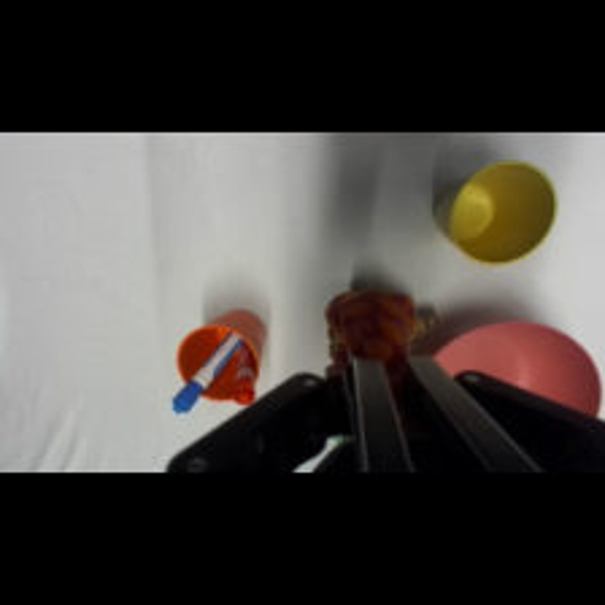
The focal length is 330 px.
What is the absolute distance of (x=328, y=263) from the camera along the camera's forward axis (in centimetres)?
35.2

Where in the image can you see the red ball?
(363,317)

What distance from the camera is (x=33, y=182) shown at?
352 millimetres

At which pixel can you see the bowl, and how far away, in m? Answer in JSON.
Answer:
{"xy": [528, 365], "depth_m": 0.356}

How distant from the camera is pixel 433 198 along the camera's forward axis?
1.072 feet

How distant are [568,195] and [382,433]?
0.363 m

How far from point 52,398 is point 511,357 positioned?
56.7 cm

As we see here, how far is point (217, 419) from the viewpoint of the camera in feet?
1.370

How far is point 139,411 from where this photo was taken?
0.425m

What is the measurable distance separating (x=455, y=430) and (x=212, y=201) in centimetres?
32.7

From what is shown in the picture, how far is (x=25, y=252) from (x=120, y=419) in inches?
9.16

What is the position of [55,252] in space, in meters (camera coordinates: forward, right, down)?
(0.372, -0.283, -0.062)

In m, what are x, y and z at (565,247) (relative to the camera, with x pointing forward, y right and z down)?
(0.329, 0.264, -0.060)

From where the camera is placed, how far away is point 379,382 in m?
0.102

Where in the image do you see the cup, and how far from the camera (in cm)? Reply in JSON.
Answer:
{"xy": [247, 328], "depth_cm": 32.2}

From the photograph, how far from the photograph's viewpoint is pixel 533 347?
0.337 meters

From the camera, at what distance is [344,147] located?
32.0cm

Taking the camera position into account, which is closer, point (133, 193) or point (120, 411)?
point (133, 193)
